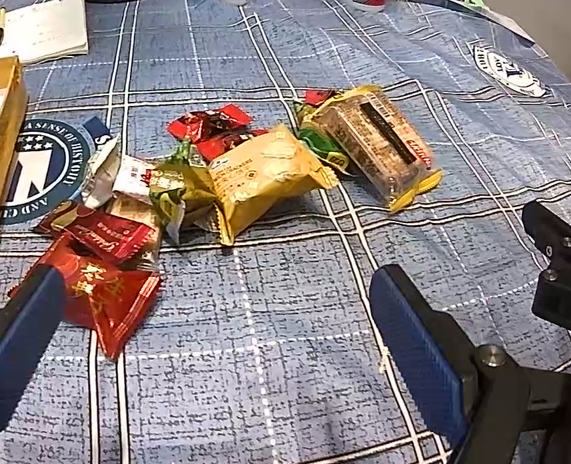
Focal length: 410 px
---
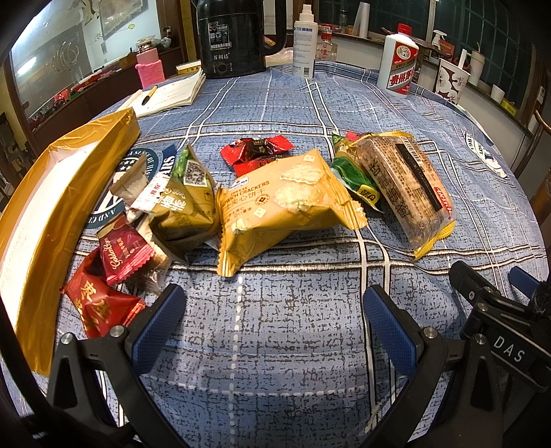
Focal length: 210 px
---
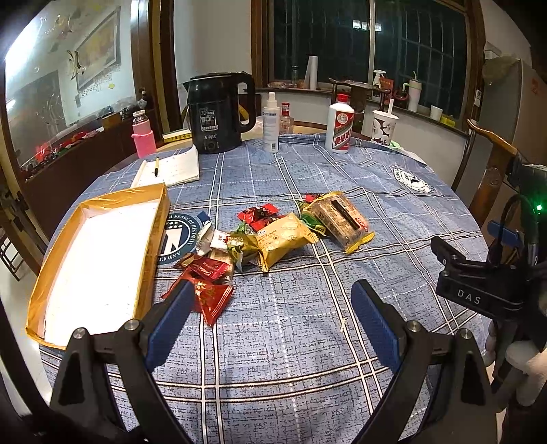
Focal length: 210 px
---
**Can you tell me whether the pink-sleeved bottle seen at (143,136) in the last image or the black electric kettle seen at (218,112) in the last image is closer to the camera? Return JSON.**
{"answer": "black electric kettle"}

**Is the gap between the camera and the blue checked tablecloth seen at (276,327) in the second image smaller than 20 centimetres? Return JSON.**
{"answer": true}

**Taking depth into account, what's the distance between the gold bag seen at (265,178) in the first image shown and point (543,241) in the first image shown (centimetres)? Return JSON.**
{"answer_cm": 15.9}

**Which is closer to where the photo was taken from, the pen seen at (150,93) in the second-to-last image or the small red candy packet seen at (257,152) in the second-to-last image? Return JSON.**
{"answer": "small red candy packet"}

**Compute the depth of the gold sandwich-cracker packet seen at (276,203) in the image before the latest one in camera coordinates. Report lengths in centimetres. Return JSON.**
{"answer_cm": 10.2}

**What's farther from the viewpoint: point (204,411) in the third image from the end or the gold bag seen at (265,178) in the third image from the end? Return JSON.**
{"answer": "gold bag seen at (265,178) in the third image from the end"}

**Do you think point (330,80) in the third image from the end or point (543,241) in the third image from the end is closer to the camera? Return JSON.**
{"answer": "point (543,241) in the third image from the end"}

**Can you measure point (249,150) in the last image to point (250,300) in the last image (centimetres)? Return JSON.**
{"answer_cm": 46.1}

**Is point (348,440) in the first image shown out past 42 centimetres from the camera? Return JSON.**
{"answer": false}

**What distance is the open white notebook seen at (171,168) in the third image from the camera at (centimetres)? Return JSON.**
{"answer_cm": 48.9}

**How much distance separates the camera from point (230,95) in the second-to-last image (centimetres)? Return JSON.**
{"answer_cm": 28.7}

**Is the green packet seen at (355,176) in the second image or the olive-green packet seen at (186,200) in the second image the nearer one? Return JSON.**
{"answer": "olive-green packet"}

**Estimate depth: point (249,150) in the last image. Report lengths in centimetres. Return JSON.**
{"answer_cm": 57.6}

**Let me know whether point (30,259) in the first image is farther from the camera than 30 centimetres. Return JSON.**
{"answer": false}

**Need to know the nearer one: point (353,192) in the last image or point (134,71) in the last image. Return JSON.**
{"answer": "point (353,192) in the last image"}

